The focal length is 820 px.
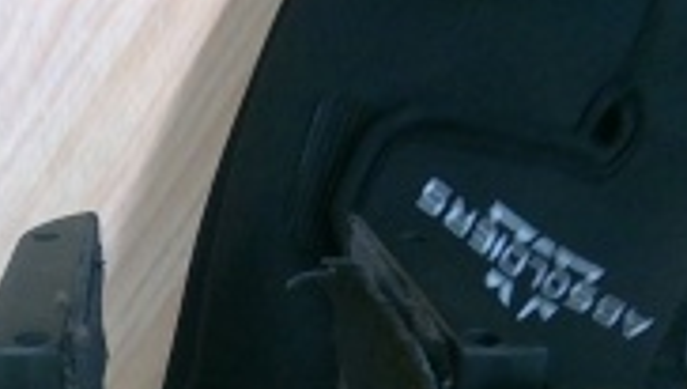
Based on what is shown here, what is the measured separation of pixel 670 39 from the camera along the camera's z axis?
16.3 centimetres

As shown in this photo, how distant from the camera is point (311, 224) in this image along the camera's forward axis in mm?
136

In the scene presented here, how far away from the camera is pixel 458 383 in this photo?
0.082 metres

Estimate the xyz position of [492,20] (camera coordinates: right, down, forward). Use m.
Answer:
(0.024, -0.029, 0.155)

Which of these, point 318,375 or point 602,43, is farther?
point 602,43

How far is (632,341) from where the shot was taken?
0.148 m

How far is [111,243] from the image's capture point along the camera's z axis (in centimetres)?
14.6

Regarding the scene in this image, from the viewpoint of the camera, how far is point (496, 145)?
150mm

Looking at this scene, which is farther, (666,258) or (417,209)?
(666,258)

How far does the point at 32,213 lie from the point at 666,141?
113 millimetres

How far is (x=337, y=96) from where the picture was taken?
147 millimetres

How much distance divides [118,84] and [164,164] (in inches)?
0.69

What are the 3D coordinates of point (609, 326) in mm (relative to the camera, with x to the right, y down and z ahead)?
(43, 22, 146)

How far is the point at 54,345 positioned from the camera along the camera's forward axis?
7.5 centimetres

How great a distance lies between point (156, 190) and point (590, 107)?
0.078 meters

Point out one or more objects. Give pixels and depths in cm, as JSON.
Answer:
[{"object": "flat black fabric glove", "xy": [537, 73], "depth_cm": 15.5}]

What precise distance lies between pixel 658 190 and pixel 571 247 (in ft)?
0.067

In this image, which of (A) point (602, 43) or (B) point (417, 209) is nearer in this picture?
(B) point (417, 209)
